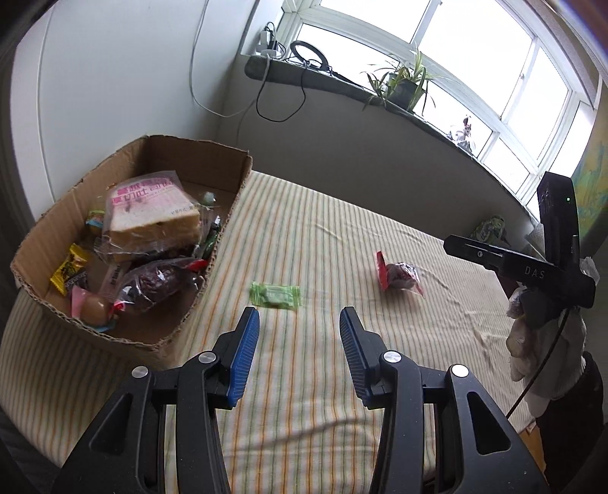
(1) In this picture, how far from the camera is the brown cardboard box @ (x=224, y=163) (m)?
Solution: 0.281 m.
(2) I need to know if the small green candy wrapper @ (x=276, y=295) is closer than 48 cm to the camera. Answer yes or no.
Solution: Yes.
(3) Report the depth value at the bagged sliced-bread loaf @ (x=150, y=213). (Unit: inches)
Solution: 6.0 in.
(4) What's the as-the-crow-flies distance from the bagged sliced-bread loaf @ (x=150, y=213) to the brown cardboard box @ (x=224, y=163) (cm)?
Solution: 15.5 cm.
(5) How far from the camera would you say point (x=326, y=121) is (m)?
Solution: 0.629 m.
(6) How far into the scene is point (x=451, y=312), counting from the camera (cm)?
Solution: 29.3 cm.
